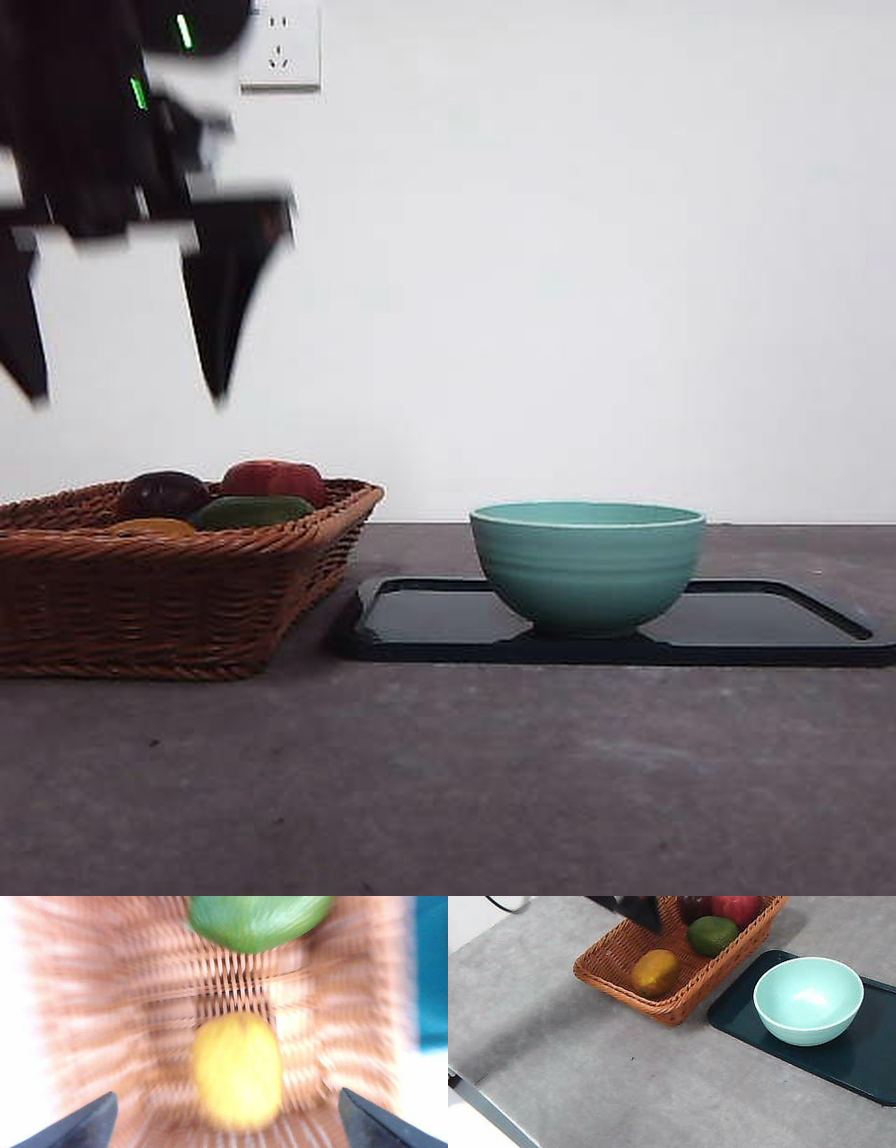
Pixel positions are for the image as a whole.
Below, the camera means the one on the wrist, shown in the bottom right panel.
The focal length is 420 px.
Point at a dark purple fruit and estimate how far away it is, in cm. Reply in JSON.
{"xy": [695, 898], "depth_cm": 62.0}
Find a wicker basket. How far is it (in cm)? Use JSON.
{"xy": [615, 948], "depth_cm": 61.5}
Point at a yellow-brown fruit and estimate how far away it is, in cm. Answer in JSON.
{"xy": [656, 972], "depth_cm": 55.5}
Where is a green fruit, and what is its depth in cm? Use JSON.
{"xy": [713, 935], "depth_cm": 57.6}
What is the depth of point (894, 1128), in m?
0.420
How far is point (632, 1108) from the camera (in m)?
0.493
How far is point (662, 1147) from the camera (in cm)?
45.4
